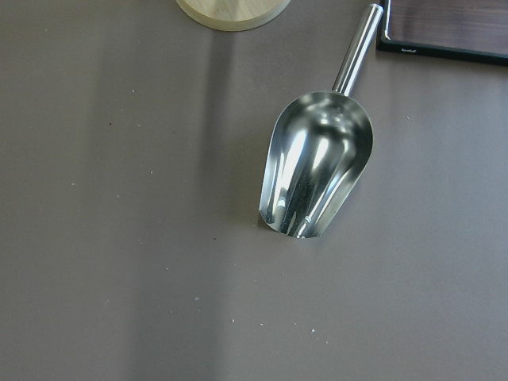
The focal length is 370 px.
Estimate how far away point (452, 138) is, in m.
0.40
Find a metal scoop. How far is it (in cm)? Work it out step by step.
Location: (315, 171)
Endpoints: (294, 236), (351, 40)
Apparent size = sqrt((351 - 294)^2 + (236 - 40)^2) = 204 px
Actual size ≈ 21.0 cm
Depth = focal length * actual size / apparent size = 370 * 21.0 / 204 = 38.1 cm
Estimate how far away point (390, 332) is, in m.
0.37
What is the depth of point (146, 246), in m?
0.38
